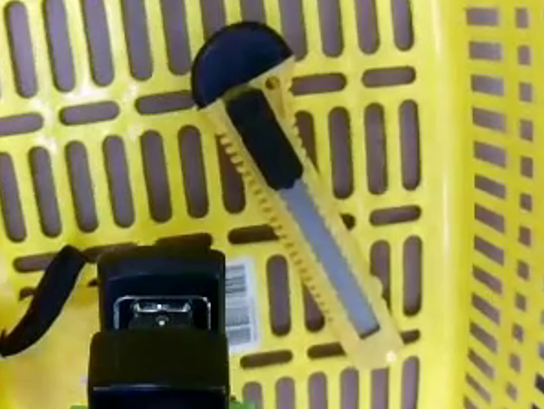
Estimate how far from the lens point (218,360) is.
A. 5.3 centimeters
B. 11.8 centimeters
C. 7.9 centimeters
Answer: B
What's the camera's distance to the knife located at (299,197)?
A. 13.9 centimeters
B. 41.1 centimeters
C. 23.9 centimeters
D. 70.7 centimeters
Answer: C
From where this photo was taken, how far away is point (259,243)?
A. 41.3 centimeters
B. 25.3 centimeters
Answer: B
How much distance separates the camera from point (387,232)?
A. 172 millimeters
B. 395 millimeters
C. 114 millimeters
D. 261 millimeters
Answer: D
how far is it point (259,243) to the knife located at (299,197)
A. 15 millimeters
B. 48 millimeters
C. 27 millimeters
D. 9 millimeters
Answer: C
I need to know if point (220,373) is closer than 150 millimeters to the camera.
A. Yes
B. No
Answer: A
